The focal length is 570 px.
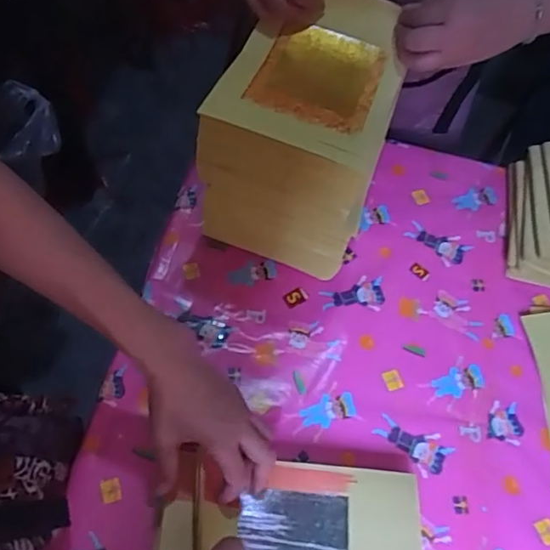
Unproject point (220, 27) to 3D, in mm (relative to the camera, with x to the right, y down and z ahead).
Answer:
(-185, -836, 1840)

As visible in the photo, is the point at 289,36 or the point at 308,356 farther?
the point at 308,356

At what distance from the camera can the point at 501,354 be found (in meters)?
0.663

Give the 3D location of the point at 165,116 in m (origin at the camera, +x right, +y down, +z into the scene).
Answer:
(-0.335, -0.483, 1.665)

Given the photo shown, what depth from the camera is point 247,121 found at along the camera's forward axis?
0.490 meters

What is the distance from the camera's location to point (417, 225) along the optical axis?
72.4cm

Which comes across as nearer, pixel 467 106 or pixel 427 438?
pixel 427 438

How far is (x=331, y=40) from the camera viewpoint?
57.4cm

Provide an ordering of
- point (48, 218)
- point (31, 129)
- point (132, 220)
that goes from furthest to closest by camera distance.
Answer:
point (132, 220), point (31, 129), point (48, 218)

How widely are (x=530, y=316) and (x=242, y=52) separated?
440mm

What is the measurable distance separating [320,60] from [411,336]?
0.321 m

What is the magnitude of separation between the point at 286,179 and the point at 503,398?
34.2 centimetres

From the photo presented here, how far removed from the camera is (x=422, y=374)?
0.643 metres

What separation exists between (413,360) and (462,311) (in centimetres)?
8.8

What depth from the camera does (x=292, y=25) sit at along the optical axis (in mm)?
570

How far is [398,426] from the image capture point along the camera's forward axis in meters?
0.615

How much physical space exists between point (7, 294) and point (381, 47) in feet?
3.101

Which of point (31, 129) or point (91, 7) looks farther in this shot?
point (91, 7)

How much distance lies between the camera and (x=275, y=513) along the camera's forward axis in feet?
1.752

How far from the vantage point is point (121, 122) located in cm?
166.8

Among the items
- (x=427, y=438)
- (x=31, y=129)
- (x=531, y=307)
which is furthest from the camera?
(x=31, y=129)

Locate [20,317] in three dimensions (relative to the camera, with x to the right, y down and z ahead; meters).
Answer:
(-0.552, 0.088, 1.198)
